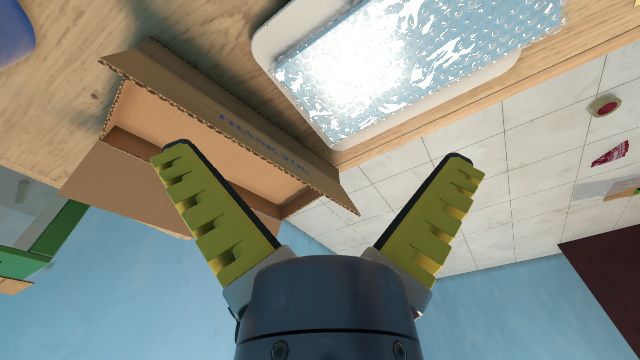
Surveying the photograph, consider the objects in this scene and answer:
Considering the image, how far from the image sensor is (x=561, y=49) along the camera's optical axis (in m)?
0.25

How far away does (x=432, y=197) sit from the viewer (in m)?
0.10

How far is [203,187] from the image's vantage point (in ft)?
0.29

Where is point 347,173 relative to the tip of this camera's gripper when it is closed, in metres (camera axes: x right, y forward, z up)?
(0.179, 1.456, 0.033)

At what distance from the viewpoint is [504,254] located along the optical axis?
265.1cm

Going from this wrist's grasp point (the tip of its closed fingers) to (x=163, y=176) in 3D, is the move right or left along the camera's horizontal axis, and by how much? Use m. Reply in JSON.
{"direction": "left", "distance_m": 0.061}

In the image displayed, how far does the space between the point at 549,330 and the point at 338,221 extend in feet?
8.03

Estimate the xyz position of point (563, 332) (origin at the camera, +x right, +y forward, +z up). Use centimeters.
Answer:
(236.8, 234.3, -148.3)

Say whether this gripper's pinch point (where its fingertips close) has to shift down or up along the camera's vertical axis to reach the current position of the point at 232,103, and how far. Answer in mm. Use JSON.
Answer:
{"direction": "up", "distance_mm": 76}

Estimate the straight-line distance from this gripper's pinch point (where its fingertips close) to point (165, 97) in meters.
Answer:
0.13

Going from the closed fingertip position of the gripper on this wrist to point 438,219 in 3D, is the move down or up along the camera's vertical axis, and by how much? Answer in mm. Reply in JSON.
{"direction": "down", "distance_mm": 24}

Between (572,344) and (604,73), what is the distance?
101.78 inches

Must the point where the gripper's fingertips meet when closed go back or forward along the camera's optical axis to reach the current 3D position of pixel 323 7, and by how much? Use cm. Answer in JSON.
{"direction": "forward", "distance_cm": 7.9}

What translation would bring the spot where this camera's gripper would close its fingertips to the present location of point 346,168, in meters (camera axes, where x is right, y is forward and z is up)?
(0.041, 0.257, 0.008)

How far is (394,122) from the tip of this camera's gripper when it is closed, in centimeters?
20.0

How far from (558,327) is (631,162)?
179.5 centimetres

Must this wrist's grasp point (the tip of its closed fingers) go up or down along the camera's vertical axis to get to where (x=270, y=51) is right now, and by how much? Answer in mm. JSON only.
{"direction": "up", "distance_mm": 111}

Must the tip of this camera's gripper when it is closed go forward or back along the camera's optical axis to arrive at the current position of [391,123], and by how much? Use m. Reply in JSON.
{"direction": "forward", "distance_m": 0.170}

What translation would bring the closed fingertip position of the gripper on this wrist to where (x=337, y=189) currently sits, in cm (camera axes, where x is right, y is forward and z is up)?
(2.2, 19.7, -2.2)

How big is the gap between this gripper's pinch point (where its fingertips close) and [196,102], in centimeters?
15.0
